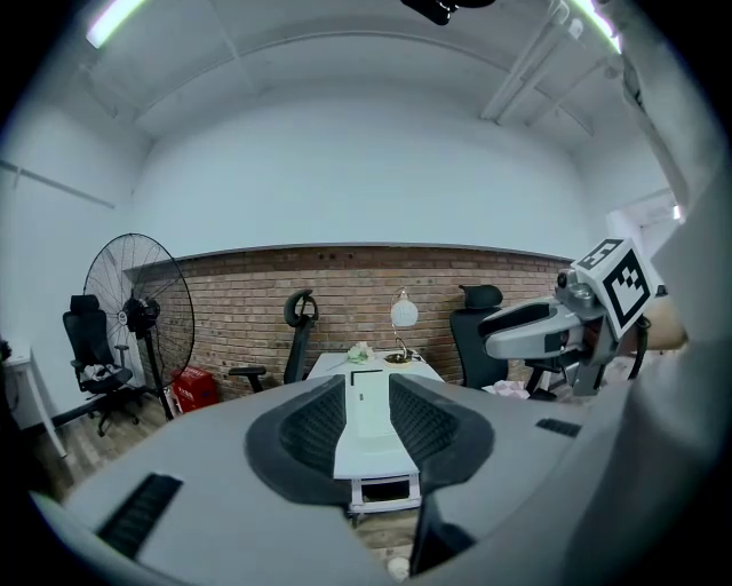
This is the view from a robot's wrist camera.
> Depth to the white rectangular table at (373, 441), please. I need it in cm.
36.3 centimeters
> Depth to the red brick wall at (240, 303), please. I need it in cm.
105.3 centimeters
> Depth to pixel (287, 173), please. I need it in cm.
92.3 centimeters
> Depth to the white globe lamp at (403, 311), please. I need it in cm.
78.2 centimeters
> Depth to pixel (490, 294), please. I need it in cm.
98.4 centimeters
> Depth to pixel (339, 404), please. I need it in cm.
9.8 centimeters
